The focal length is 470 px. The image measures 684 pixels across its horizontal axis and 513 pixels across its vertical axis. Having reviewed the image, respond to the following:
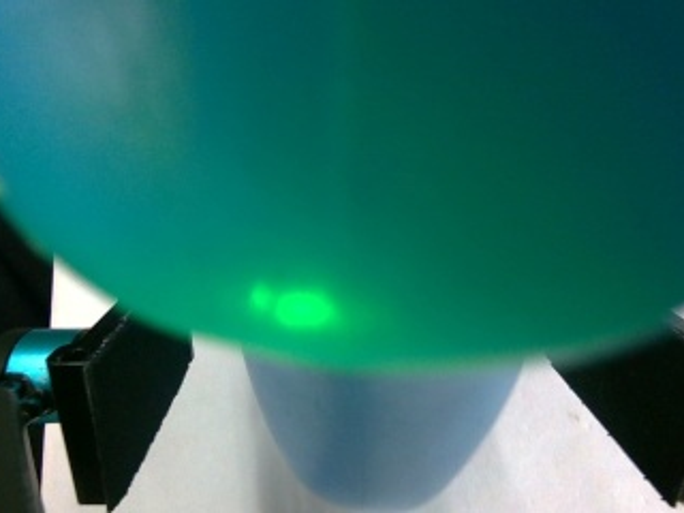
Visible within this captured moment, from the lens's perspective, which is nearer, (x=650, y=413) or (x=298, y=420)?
(x=650, y=413)

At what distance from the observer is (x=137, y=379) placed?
78 millimetres

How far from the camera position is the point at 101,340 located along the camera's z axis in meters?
0.069

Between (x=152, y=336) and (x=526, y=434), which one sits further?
(x=526, y=434)

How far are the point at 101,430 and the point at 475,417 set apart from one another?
0.383ft

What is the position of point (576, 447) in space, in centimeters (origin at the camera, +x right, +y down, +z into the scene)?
(7.1, 5.8, 14.4)

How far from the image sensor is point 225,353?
0.164 m

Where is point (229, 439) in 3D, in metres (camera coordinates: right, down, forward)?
(-0.037, 0.059, 0.149)

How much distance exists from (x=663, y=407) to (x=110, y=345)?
0.287 ft

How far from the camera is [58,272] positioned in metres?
0.186

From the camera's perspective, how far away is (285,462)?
14.2 centimetres

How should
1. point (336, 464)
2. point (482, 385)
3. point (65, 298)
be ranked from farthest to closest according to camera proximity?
point (65, 298)
point (482, 385)
point (336, 464)

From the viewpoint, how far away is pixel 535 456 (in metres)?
0.143

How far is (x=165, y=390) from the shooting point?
9.0cm

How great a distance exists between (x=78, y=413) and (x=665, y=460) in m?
0.090

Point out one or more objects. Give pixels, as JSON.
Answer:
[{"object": "bottle", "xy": [349, 161]}]

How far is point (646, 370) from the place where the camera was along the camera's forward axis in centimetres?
8.0

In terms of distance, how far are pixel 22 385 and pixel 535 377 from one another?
14.4 cm
